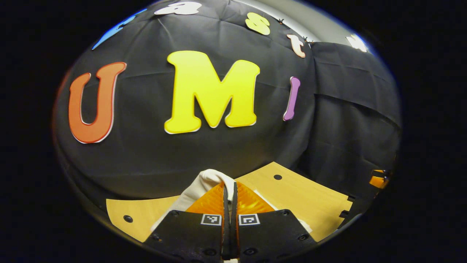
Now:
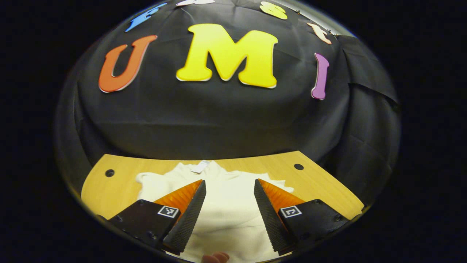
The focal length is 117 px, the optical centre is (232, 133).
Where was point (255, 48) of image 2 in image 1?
[239, 86]
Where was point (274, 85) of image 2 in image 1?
[254, 122]
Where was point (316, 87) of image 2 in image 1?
[287, 110]
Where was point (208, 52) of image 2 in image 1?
[195, 97]
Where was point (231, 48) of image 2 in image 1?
[217, 89]
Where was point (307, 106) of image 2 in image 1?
[280, 128]
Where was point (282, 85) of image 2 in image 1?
[260, 118]
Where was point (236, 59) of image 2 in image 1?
[223, 102]
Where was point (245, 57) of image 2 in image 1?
[230, 99]
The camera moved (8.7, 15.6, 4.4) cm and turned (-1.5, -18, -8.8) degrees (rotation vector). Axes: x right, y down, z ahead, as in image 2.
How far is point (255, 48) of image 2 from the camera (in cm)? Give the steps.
Same point in image 1: (239, 86)
Lens distortion: too large to triangulate
Depth ≈ 30.0 cm
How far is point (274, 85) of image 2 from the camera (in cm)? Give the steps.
Same point in image 1: (254, 122)
Lens distortion: too large to triangulate
Depth ≈ 37.3 cm
